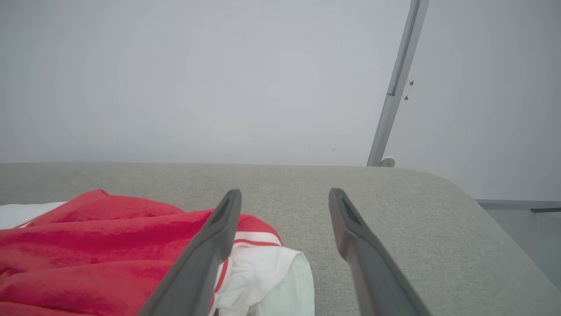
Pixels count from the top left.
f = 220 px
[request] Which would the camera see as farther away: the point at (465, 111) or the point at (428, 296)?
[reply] The point at (465, 111) is further away.
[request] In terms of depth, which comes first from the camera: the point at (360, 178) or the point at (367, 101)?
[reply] Going with the point at (360, 178).
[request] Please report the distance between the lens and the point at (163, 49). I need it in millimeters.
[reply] Around 408mm.
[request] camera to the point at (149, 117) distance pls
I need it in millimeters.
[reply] The depth is 484mm.
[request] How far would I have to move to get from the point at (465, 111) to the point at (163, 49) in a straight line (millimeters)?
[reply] Approximately 740mm.
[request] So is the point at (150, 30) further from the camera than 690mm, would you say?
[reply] No
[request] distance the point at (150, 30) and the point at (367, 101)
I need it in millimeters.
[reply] That's roughly 461mm.
